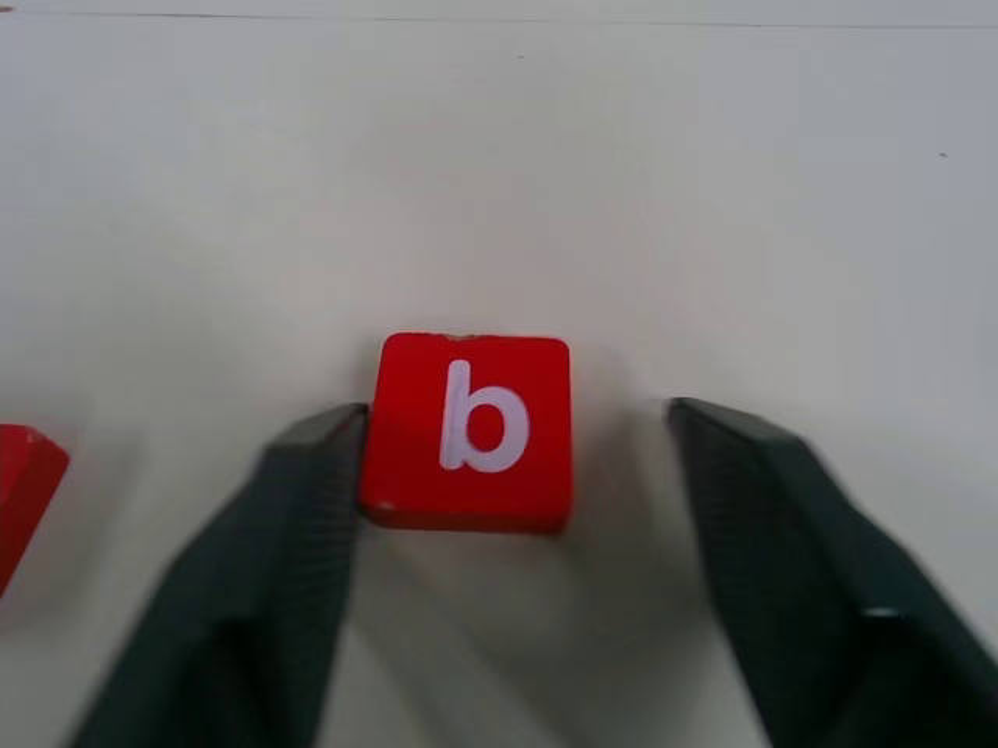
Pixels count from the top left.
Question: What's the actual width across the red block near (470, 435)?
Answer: 0.032 m.

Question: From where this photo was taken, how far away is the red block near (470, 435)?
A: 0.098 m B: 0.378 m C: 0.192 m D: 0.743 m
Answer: A

